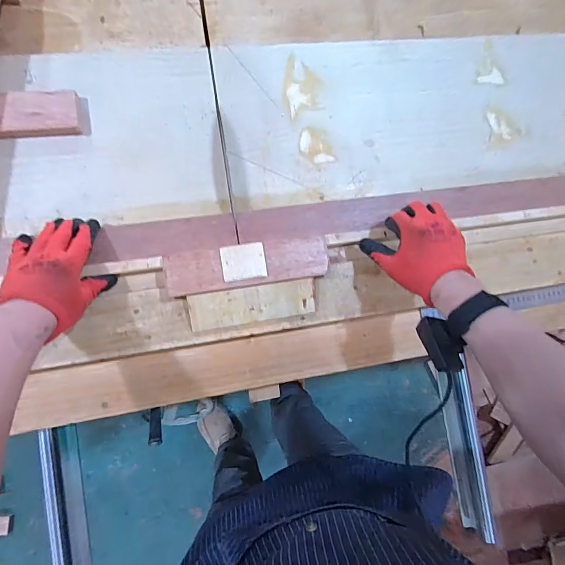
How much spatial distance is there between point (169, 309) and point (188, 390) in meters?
0.124

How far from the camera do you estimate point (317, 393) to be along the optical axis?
53.96 inches

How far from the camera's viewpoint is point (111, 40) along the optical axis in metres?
0.563

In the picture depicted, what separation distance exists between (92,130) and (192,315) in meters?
0.316

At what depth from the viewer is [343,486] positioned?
0.576 meters

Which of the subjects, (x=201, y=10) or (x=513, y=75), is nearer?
(x=201, y=10)

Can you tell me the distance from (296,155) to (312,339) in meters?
0.292

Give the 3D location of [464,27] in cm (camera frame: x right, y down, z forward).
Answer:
(32.3, -45.2, 64.9)

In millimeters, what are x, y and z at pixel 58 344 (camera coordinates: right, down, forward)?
(-295, 81, 481)

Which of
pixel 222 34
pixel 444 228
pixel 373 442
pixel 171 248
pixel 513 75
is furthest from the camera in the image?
pixel 373 442

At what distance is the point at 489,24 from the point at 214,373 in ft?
2.492

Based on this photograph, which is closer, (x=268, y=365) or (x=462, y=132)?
(x=268, y=365)

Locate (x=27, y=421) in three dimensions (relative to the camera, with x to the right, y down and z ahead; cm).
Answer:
(-35.2, 19.2, 50.5)

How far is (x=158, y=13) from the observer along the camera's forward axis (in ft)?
1.896

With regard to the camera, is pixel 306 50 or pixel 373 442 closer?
pixel 306 50

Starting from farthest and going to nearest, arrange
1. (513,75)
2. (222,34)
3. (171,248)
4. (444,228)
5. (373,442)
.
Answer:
(373,442)
(513,75)
(222,34)
(171,248)
(444,228)

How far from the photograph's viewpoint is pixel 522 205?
24.55 inches

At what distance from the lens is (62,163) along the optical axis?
1.736 ft

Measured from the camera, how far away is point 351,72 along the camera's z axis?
0.604 metres

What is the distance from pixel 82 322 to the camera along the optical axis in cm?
48.1

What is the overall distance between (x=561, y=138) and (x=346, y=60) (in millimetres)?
420

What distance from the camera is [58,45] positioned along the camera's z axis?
550mm

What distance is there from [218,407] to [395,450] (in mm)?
701
